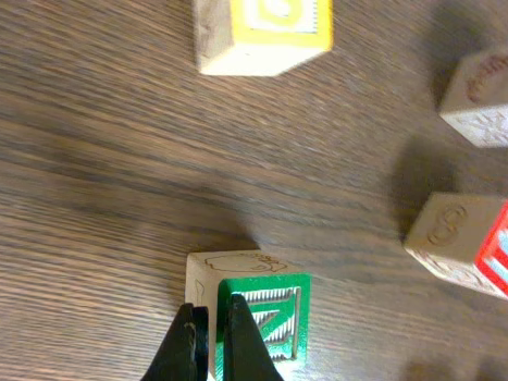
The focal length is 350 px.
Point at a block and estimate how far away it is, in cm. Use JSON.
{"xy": [475, 240], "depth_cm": 13.2}
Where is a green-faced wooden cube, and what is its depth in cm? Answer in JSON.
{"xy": [246, 272], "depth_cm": 10.1}
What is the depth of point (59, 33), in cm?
10.6
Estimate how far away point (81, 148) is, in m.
0.110
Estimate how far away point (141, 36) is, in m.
0.113
